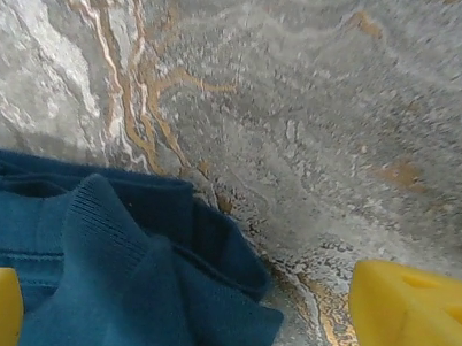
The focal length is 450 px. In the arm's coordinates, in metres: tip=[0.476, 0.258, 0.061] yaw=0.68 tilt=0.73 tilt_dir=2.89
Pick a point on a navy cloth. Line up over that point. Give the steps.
Navy cloth: at (144, 284)
Where the gripper would land: (246, 255)
Offset right in the image ≈ -0.015 m
Offset up in the image ≈ -0.002 m
Image right, in the arm's axes = (cos(yaw), sin(yaw)) = (cos(0.68), sin(0.68)) = (0.778, 0.629)
Image up, in the arm's axes = (-sin(yaw), cos(yaw)) = (-0.629, 0.778)
Move = offset right × image right + offset up × image up = -0.015 × (0.778, 0.629) + (-0.002) × (-0.629, 0.778) = (-0.010, -0.011) m
Target = tip + move = (0.476, 0.258) + (-0.010, -0.011) = (0.466, 0.247) m
Length of the move = √((-0.010)² + (-0.011)²) = 0.015 m
Already lined up (within 0.02 m)? 0.015 < 0.02, so yes
